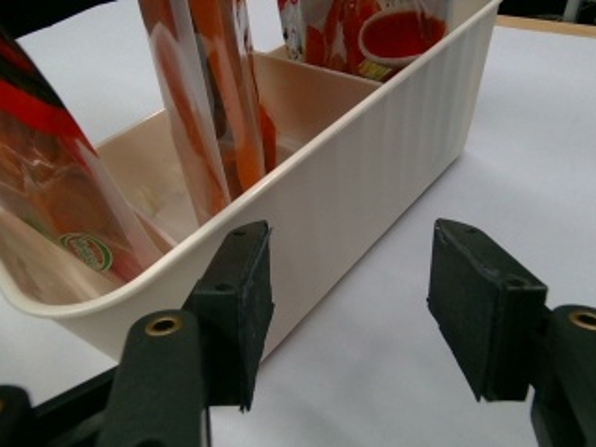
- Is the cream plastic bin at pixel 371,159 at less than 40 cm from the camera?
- yes
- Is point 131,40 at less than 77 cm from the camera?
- yes
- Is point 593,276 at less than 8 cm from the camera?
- no
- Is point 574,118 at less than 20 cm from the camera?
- no
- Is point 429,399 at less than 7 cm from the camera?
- no
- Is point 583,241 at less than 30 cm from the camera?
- yes
